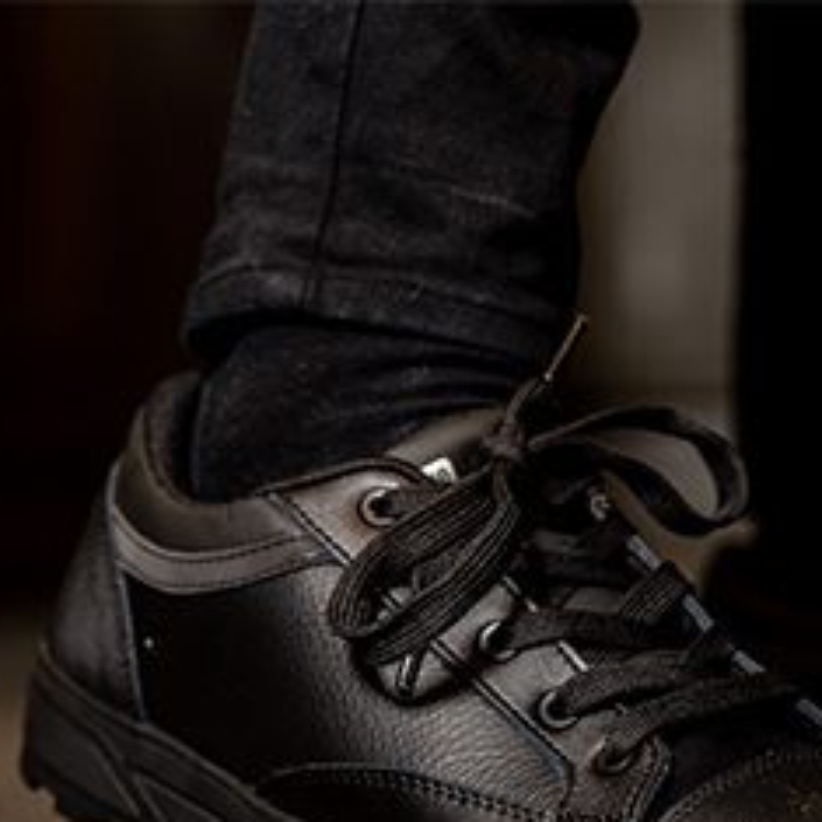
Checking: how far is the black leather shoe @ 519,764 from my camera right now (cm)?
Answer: 114.5 cm
